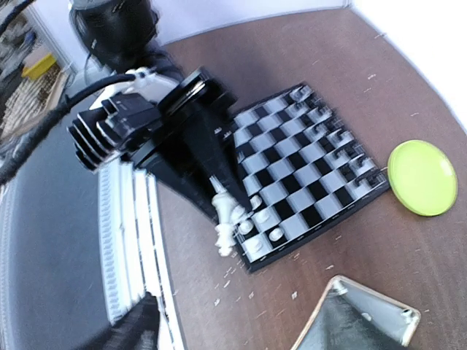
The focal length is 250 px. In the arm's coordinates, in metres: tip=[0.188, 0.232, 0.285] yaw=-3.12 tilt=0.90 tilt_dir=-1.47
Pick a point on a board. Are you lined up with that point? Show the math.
Board: pixel (311, 174)
Where the gripper would land, going straight down: (262, 296)
Error right in the image ≈ 0.092 m
Error up in the image ≈ 0.186 m
Image right, in the arm's axes = (cos(yaw), sin(yaw)) = (cos(-3.12), sin(-3.12)) = (-1.000, -0.022)
Image up, in the arm's axes = (-sin(yaw), cos(yaw)) = (0.022, -1.000)
Move = error right × image right + error up × image up = 0.092 × (-1.000, -0.022) + 0.186 × (0.022, -1.000) = (-0.088, -0.188) m
Target = tip + move = (0.188, 0.232) + (-0.088, -0.188) = (0.100, 0.044) m
Length of the move = √((-0.088)² + (-0.188)²) = 0.208 m
Lined up (within 0.02 m)? 0.208 ≥ 0.02, so no
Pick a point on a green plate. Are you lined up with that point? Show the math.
Green plate: pixel (420, 170)
Where the gripper would land, going straight down: (262, 296)
Error right in the image ≈ 0.313 m
Error up in the image ≈ 0.179 m
Image right, in the arm's axes = (cos(yaw), sin(yaw)) = (cos(-3.12), sin(-3.12)) = (-1.000, -0.022)
Image up, in the arm's axes = (-sin(yaw), cos(yaw)) = (0.022, -1.000)
Move = error right × image right + error up × image up = 0.313 × (-1.000, -0.022) + 0.179 × (0.022, -1.000) = (-0.309, -0.186) m
Target = tip + move = (0.188, 0.232) + (-0.309, -0.186) = (-0.121, 0.046) m
Length of the move = √((-0.309)² + (-0.186)²) = 0.361 m
Lined up (within 0.02 m)? 0.361 ≥ 0.02, so no
